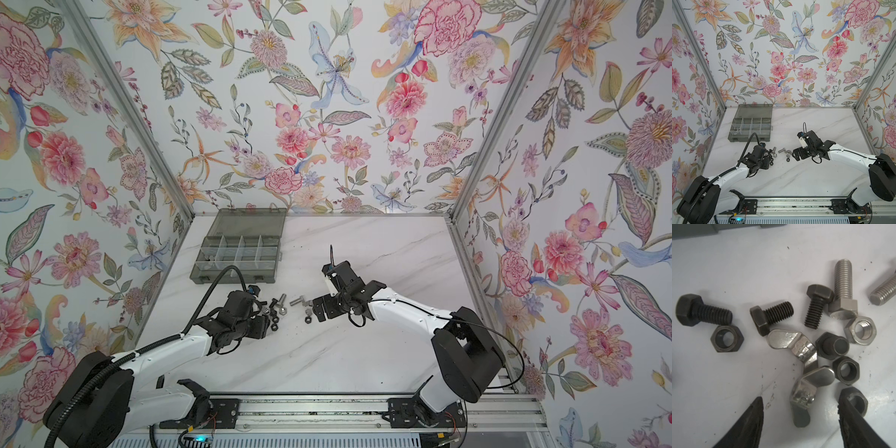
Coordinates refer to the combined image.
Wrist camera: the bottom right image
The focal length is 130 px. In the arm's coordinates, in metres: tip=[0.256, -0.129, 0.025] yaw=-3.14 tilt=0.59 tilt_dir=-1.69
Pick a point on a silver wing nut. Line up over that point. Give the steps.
Silver wing nut: at (804, 392)
Where the gripper would land: (800, 403)
Offset right in the image ≈ 0.003 m
Offset up in the image ≈ 0.008 m
Image right, in the arm's axes = (cos(yaw), sin(yaw)) = (cos(-3.14), sin(-3.14)) = (-1.000, -0.002)
Image up, in the arm's axes = (-sin(yaw), cos(yaw)) = (0.002, -1.000)
Move = offset right * image right + offset up * image up = 0.003 * (-1.000, -0.002) + 0.008 * (0.002, -1.000) = (-0.003, -0.008) m
New position = tip + move = (0.256, -0.129) + (-0.003, -0.008) = (0.253, -0.137) m
Length of the move = sqrt((-0.003)^2 + (-0.008)^2) = 0.009 m
Lined up already (within 0.02 m)? 0.009 < 0.02, so yes
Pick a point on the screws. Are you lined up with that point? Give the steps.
Screws: at (701, 311)
Where the gripper would land: (800, 403)
Offset right in the image ≈ -0.077 m
Offset up in the image ≈ 0.067 m
Image right, in the arm's axes = (cos(yaw), sin(yaw)) = (cos(-3.14), sin(-3.14)) = (-1.000, -0.002)
Image up, in the arm's axes = (-sin(yaw), cos(yaw)) = (0.002, -1.000)
Move = offset right * image right + offset up * image up = -0.077 * (-1.000, -0.002) + 0.067 * (0.002, -1.000) = (0.077, -0.067) m
New position = tip + move = (0.256, -0.129) + (0.077, -0.067) = (0.333, -0.196) m
Length of the move = sqrt(0.077^2 + (-0.067)^2) = 0.102 m
Lined up (within 0.02 m)? 0.102 >= 0.02, so no
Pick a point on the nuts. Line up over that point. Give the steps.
Nuts: at (860, 330)
Where the gripper would land: (800, 403)
Offset right in the image ≈ 0.061 m
Offset up in the image ≈ 0.056 m
Image right, in the arm's axes = (cos(yaw), sin(yaw)) = (cos(-3.14), sin(-3.14)) = (-1.000, -0.002)
Image up, in the arm's axes = (-sin(yaw), cos(yaw)) = (0.002, -1.000)
Move = offset right * image right + offset up * image up = 0.061 * (-1.000, -0.002) + 0.056 * (0.002, -1.000) = (-0.061, -0.056) m
New position = tip + move = (0.256, -0.129) + (-0.061, -0.056) = (0.195, -0.185) m
Length of the move = sqrt((-0.061)^2 + (-0.056)^2) = 0.083 m
Lined up already (within 0.02 m)? 0.083 >= 0.02, so no
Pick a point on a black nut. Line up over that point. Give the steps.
Black nut: at (858, 398)
Where the gripper would land: (800, 403)
Offset right in the image ≈ 0.051 m
Offset up in the image ≈ 0.000 m
Image right, in the arm's axes = (cos(yaw), sin(yaw)) = (cos(-3.14), sin(-3.14)) = (-1.000, -0.002)
Image up, in the arm's axes = (-sin(yaw), cos(yaw)) = (0.002, -1.000)
Move = offset right * image right + offset up * image up = 0.051 * (-1.000, -0.002) + 0.000 * (0.002, -1.000) = (-0.051, 0.000) m
New position = tip + move = (0.256, -0.129) + (-0.051, 0.000) = (0.205, -0.129) m
Length of the move = sqrt((-0.051)^2 + 0.000^2) = 0.051 m
Lined up already (within 0.02 m)? 0.051 >= 0.02, so no
